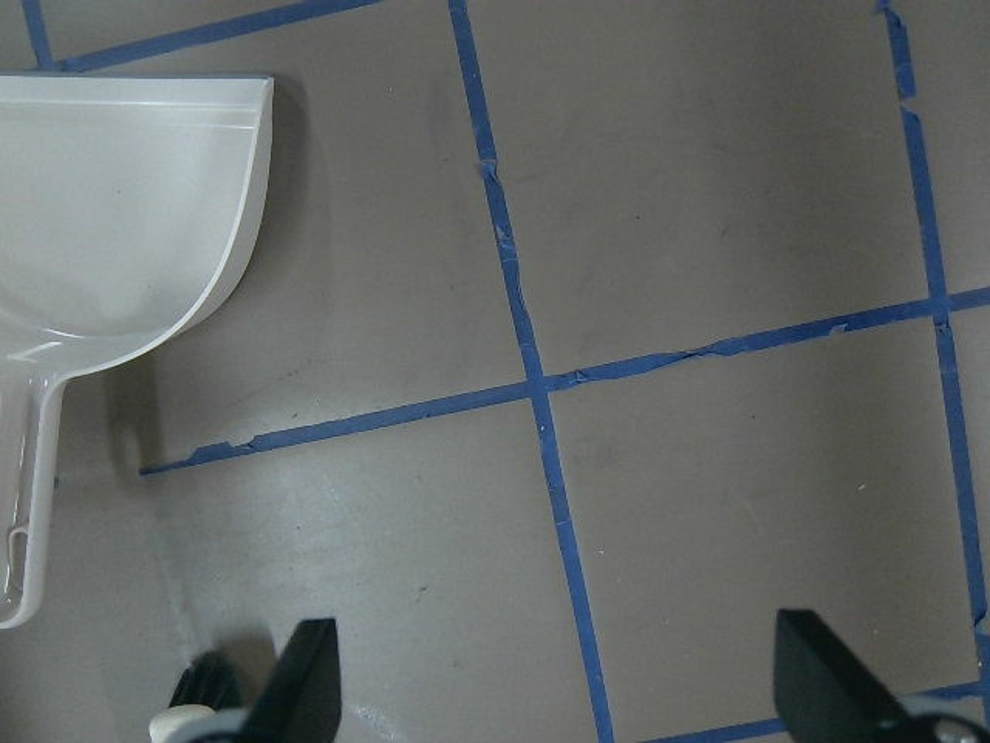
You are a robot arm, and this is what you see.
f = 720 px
- Sorting detections by x descending, would the handle at 28,393 come after or before an object sitting exactly at the image centre? Answer in JSON.
- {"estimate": "after"}
- After turning this image 90 degrees to the right, is the handle at 28,393 in the top or bottom half? Answer in JSON.
- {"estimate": "top"}
- If the dustpan at 135,177 had to be moved to sit on the centre marker, should it go left or right? Answer in JSON.
- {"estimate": "right"}
